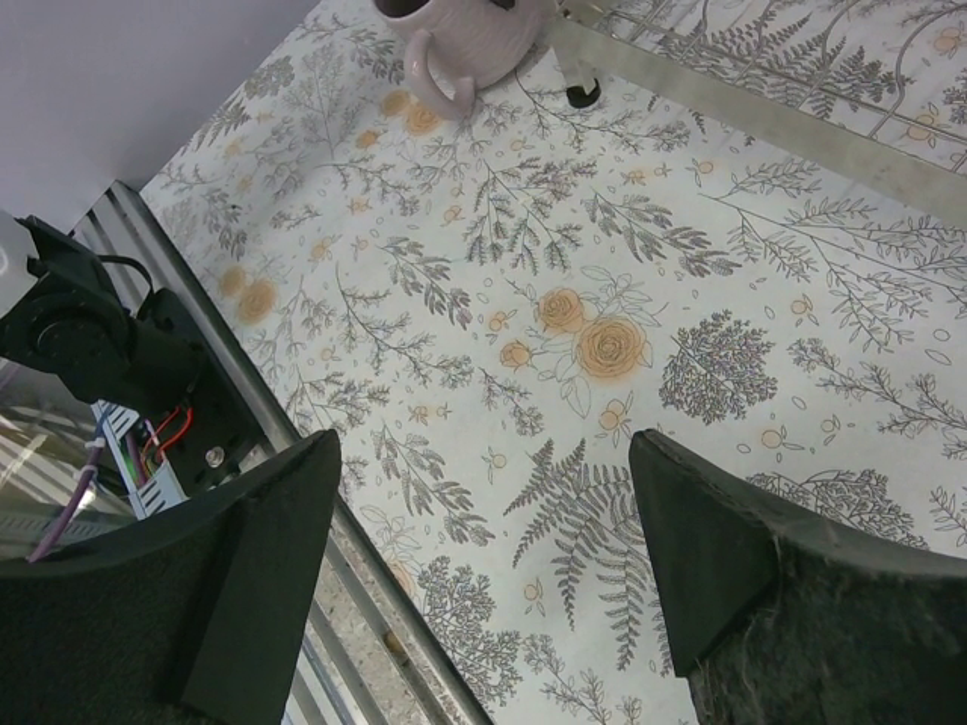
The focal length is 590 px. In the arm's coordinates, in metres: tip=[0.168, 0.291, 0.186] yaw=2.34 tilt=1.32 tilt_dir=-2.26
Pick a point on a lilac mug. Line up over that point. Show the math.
Lilac mug: at (475, 41)
Where the gripper would land: (630, 538)
Gap right in the image ≈ -0.063 m
Gap up in the image ≈ 0.331 m
Image right, in the arm's axes = (cos(yaw), sin(yaw)) = (cos(2.34), sin(2.34)) = (-0.696, 0.718)
Image up, in the arm's axes = (-sin(yaw), cos(yaw)) = (-0.718, -0.696)
Move = gap right × image right + gap up × image up = -0.063 × (-0.696, 0.718) + 0.331 × (-0.718, -0.696) = (-0.194, -0.276) m
Goal = tip + move = (0.168, 0.291) + (-0.194, -0.276) = (-0.026, 0.015) m
Length of the move = √((-0.194)² + (-0.276)²) = 0.337 m
Already lined up (within 0.02 m)? 0.337 ≥ 0.02, so no
